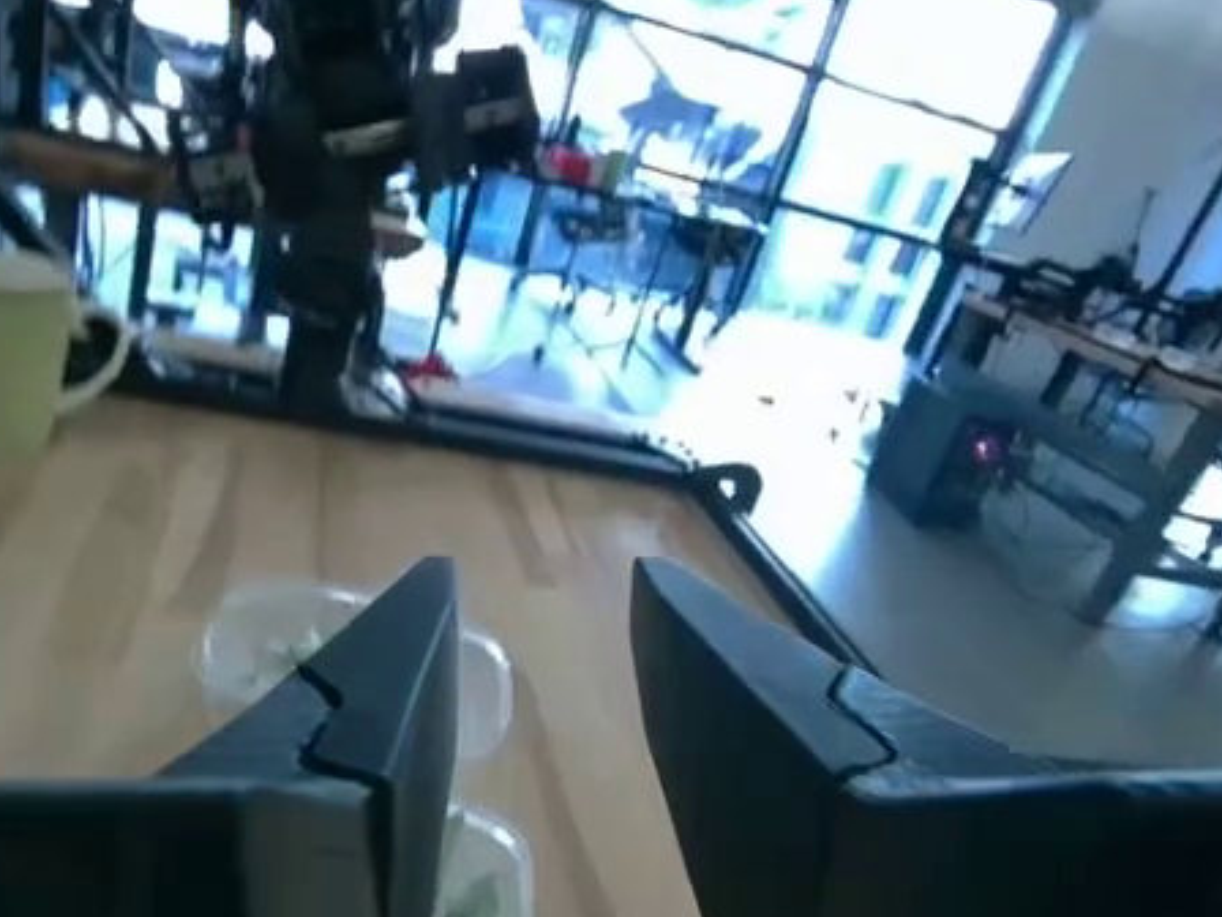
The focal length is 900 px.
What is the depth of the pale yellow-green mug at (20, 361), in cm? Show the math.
True span ~ 13.3 cm
Edge pixels: (20, 252), (20, 454)
Span in pixels = 454 - 252 = 202 px
Distance = focal length * true span / span in pixels = 900 * 13.3 / 202 = 59.3 cm
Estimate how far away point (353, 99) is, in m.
0.44
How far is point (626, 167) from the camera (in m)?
4.00
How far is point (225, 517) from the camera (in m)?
0.59
